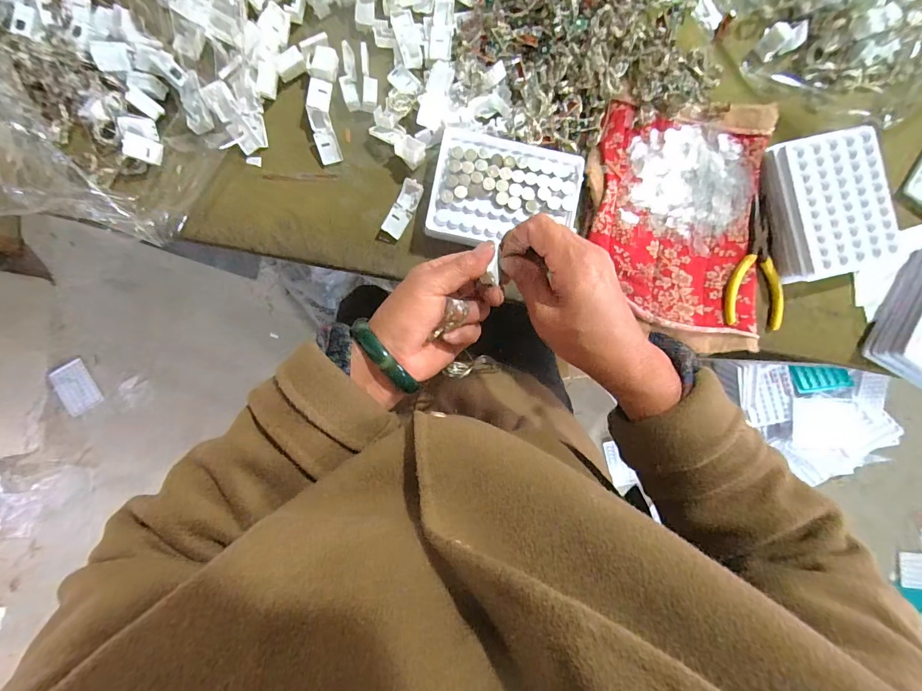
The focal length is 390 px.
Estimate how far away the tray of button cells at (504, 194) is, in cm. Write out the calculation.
Edges: (432, 181), (577, 213)
Physical size parallel to the image plane: about 13.4 cm
Size in pixels = sqrt((577 - 432)^2 + (213 - 181)^2) = 148 px
Distance = focal length * physical size / size in pixels = 390 * 13.4 / 148 = 35.3 cm
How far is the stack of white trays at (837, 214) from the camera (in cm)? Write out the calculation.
Edges: (811, 135), (841, 275)
Physical size parallel to the image plane: about 13.3 cm
Size in pixels = sqrt((841 - 811)^2 + (275 - 135)^2) = 143 px
Distance = focal length * physical size / size in pixels = 390 * 13.3 / 143 = 36.3 cm
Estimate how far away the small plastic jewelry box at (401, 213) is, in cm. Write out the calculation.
Edges: (417, 181), (387, 240)
Physical size parallel to the image plane: about 6.2 cm
Size in pixels = sqrt((417 - 387)^2 + (240 - 181)^2) = 66 px
Distance = focal length * physical size / size in pixels = 390 * 6.2 / 66 = 36.6 cm
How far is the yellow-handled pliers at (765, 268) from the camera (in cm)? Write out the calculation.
Edges: (758, 195), (776, 330)
Physical size parallel to the image plane: about 13.1 cm
Size in pixels = sqrt((776 - 758)^2 + (330 - 195)^2) = 136 px
Distance = focal length * physical size / size in pixels = 390 * 13.1 / 136 = 37.6 cm
